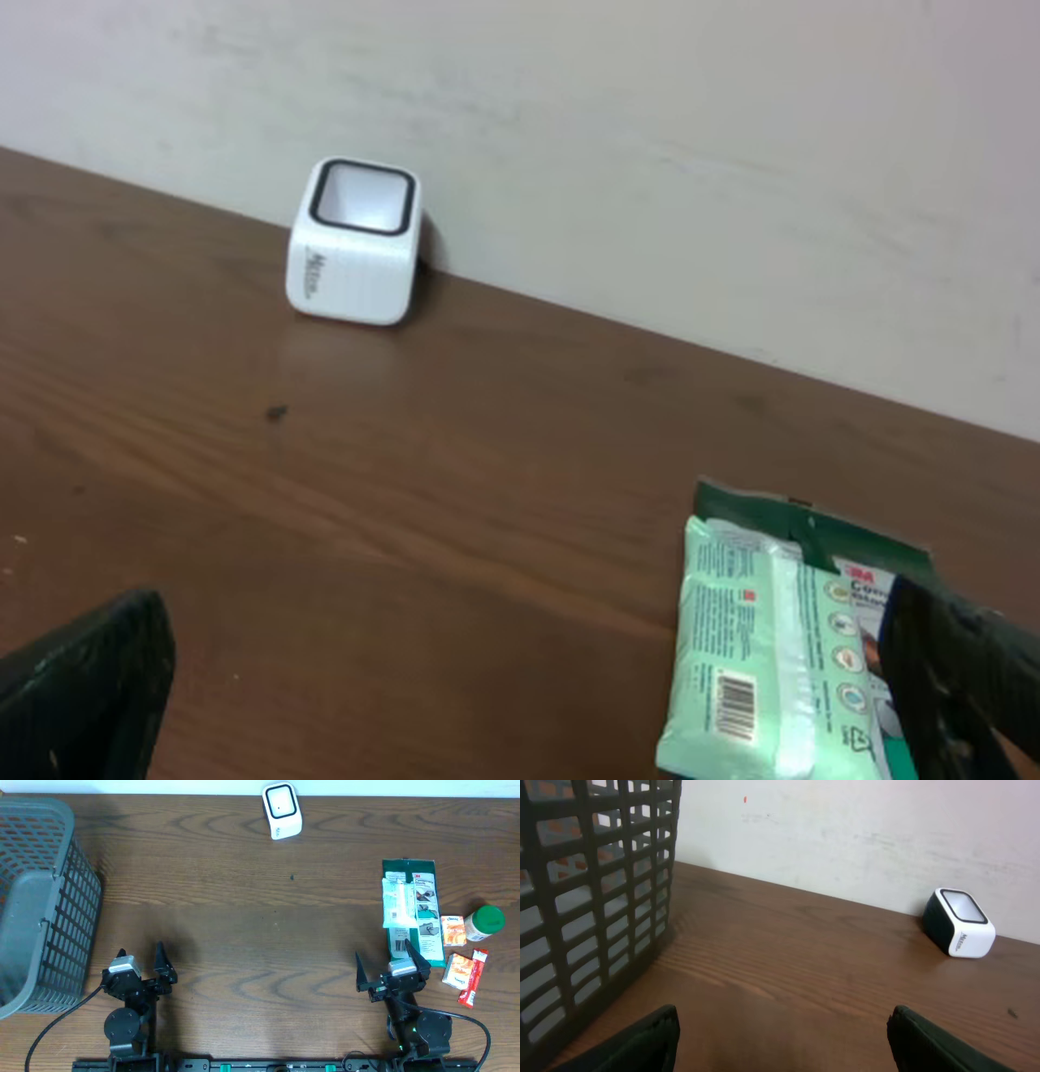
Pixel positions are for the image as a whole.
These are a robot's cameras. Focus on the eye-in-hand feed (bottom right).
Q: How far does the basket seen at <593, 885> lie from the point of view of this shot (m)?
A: 0.195 m
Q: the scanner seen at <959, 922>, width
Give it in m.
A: 0.139 m
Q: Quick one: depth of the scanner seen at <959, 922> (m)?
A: 0.450 m
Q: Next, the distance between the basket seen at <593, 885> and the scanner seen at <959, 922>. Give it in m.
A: 0.516 m
